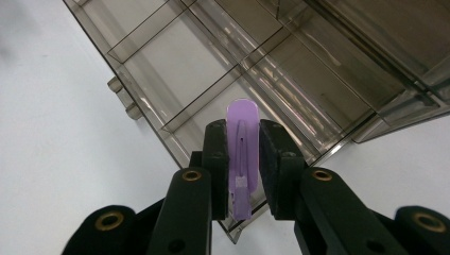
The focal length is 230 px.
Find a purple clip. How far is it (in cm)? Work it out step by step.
Pixel: (242, 114)
Edge pixels: (242, 99), (242, 219)
Size in pixels = 219 − 99 = 120 px
Real size ≈ 4.7 cm
Distance from the camera = focal length × real size / size in pixels = 230 × 4.7 / 120 = 9.0 cm
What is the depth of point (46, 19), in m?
0.204
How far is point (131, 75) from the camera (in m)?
0.175
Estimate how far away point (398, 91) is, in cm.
8.7
